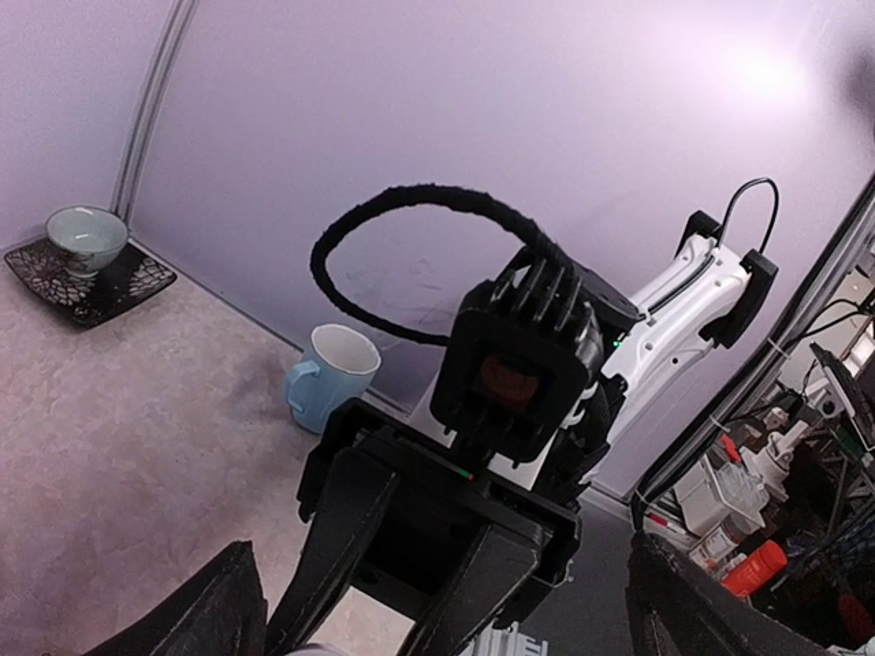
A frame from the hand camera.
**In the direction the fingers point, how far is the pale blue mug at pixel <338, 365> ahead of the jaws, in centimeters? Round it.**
39 cm

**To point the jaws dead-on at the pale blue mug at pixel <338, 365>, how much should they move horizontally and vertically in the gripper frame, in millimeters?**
Left 111 mm and down 181 mm

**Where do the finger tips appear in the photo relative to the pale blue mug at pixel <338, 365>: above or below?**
Below

